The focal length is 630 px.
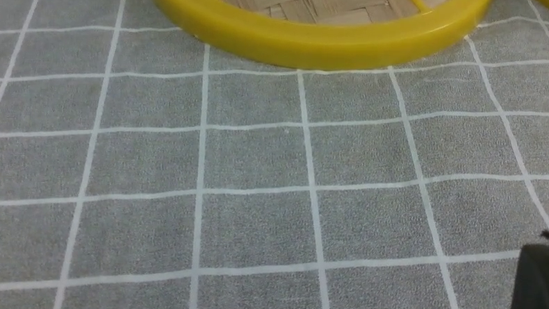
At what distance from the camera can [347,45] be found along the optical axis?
0.307 meters

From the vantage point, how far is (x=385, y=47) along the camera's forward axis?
1.017ft

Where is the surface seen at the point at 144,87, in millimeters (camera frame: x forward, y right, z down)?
(305, -62, -32)

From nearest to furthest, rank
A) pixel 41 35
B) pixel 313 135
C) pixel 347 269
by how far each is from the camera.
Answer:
pixel 347 269 → pixel 313 135 → pixel 41 35

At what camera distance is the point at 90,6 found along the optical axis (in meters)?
0.351

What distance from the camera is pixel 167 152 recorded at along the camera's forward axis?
0.276 meters

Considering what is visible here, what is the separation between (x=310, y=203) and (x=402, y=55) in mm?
105

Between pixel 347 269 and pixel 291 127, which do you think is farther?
pixel 291 127

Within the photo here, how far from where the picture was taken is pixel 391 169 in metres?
0.270

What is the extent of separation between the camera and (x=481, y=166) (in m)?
0.271

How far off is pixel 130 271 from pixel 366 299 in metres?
0.087

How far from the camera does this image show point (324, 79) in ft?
1.019

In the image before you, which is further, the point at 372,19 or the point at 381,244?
the point at 372,19

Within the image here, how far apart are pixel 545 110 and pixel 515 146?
33 millimetres

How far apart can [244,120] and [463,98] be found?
4.22 inches

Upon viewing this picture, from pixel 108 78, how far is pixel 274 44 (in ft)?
0.268

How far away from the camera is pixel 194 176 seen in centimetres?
26.7

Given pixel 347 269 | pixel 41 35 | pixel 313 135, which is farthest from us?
pixel 41 35

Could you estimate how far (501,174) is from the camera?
0.879ft

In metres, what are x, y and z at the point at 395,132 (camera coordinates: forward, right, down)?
(0.285, 0.056, -0.010)

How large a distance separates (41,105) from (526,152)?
0.222m

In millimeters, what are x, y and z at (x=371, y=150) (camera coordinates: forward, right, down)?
(278, 43, -2)

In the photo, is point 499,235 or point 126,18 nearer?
point 499,235
